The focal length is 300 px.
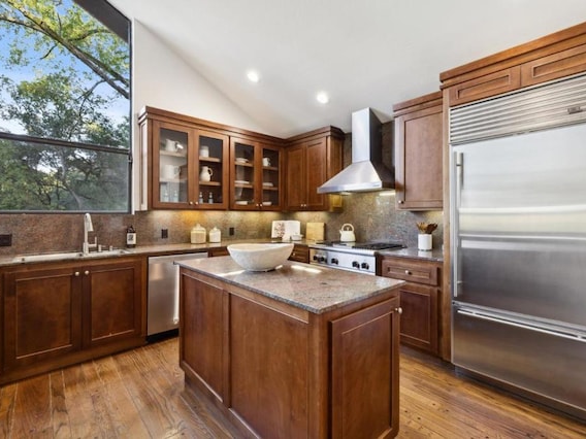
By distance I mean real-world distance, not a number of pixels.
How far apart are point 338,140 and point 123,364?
349cm

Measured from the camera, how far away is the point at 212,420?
1.98 metres

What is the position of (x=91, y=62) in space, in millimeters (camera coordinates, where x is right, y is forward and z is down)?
(-2253, 3504, -1764)

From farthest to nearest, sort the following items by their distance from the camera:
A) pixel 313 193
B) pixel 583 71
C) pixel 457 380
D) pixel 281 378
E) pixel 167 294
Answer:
1. pixel 313 193
2. pixel 167 294
3. pixel 457 380
4. pixel 583 71
5. pixel 281 378

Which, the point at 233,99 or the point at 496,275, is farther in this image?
the point at 233,99

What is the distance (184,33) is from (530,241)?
3.97 m

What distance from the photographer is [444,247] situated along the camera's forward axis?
2506mm

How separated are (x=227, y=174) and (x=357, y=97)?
1.90 m

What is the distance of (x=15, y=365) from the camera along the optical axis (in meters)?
2.52

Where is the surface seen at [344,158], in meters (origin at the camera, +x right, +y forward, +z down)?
(0.72, 4.19, -0.85)

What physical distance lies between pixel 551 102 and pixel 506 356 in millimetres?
1791

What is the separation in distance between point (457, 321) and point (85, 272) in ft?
10.7

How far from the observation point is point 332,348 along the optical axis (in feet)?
4.30

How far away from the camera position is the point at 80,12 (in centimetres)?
348

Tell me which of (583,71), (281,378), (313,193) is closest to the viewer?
(281,378)

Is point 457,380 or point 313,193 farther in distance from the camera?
point 313,193

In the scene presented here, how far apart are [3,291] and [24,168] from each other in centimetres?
125

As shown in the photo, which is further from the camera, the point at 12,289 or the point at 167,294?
the point at 167,294

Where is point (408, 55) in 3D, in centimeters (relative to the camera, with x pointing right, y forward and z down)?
(106, 272, -150)

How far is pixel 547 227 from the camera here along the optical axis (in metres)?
1.93

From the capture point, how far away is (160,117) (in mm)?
3484

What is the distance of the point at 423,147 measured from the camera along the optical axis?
2934 mm

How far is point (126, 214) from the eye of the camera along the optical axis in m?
3.56
